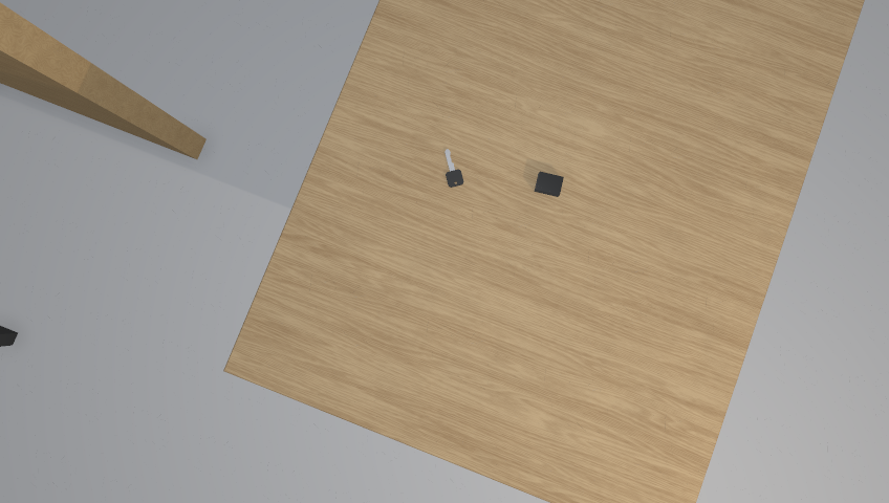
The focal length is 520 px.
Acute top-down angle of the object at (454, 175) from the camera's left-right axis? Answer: approximately 76°
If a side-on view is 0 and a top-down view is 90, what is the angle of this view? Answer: approximately 85°
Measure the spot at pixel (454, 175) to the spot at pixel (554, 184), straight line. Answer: approximately 0.148m
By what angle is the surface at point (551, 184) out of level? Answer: approximately 0°
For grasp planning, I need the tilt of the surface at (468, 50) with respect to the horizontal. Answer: approximately 0°
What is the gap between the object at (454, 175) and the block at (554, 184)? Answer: approximately 0.106m
